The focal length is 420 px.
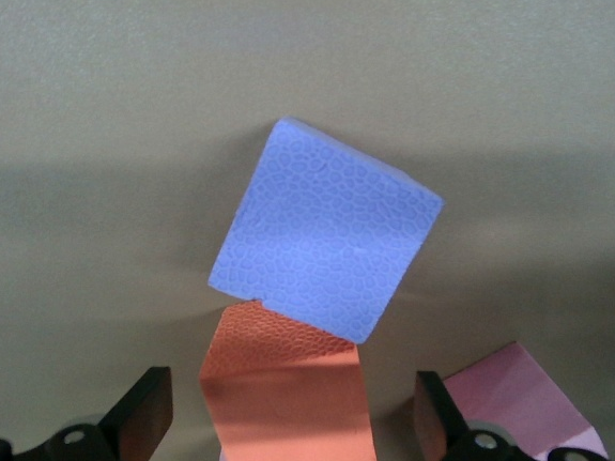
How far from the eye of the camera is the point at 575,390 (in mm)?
225

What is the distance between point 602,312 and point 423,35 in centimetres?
16.9

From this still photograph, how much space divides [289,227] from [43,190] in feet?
0.414

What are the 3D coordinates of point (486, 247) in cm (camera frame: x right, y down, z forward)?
(8.7, 0.8, 19.9)

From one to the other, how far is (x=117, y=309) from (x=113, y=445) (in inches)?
4.07

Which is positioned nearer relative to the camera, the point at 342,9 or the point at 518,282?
the point at 342,9

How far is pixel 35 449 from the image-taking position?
108 mm

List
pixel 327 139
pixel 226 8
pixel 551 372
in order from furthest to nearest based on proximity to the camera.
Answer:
pixel 551 372
pixel 226 8
pixel 327 139

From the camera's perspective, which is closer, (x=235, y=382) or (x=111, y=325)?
(x=235, y=382)

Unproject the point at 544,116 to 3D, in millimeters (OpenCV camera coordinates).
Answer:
(106, -51, 181)

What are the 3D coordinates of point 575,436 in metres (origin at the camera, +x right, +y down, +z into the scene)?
(0.107, 0.082, 0.160)

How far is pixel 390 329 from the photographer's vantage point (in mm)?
211

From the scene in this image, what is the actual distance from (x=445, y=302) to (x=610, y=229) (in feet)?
0.287

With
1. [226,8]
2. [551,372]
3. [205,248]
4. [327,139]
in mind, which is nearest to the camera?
[327,139]

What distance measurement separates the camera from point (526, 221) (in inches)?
7.68

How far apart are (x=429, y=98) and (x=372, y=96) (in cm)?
2.5

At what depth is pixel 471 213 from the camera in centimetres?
19.3

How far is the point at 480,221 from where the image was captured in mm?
195

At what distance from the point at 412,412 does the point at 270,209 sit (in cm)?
16.2

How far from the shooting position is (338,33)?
0.169m

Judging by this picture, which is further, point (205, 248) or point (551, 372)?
point (551, 372)

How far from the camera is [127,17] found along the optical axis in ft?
0.546

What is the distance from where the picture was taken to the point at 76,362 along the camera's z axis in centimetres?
21.3
